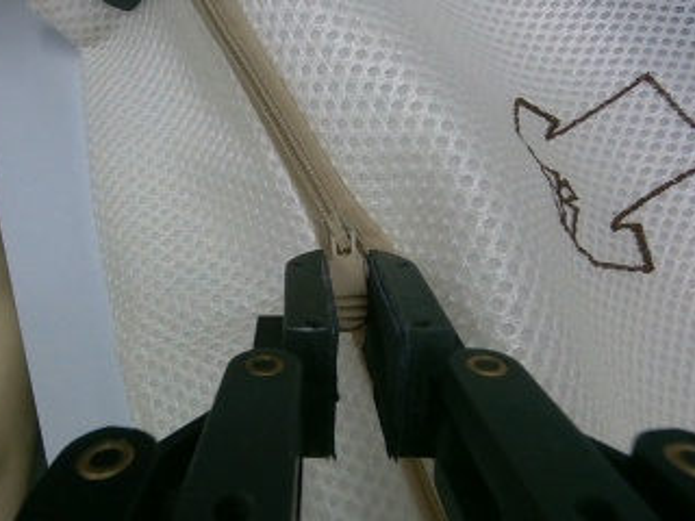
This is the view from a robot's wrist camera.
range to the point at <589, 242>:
6 in
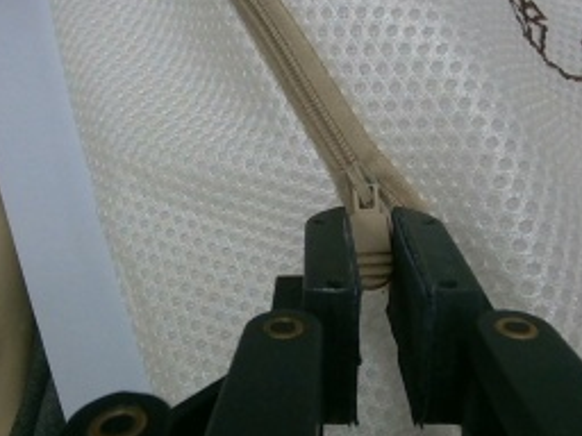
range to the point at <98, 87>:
6 in
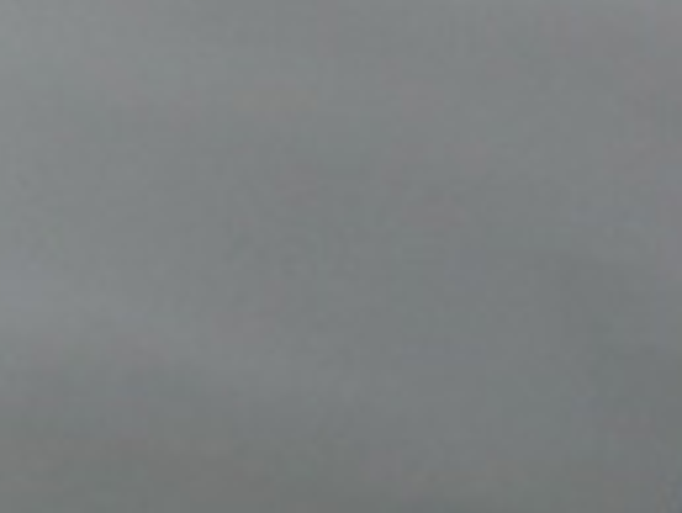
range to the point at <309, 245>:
6 in
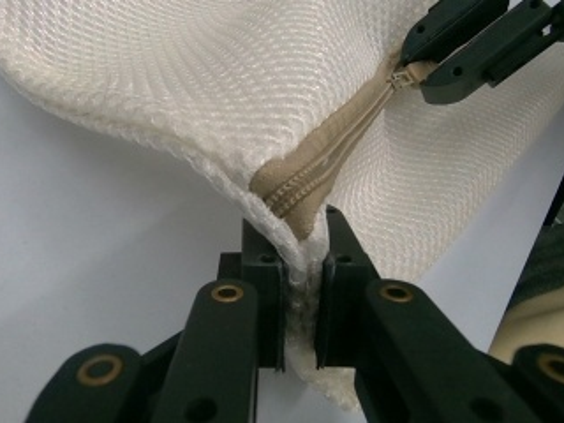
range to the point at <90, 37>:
5 in
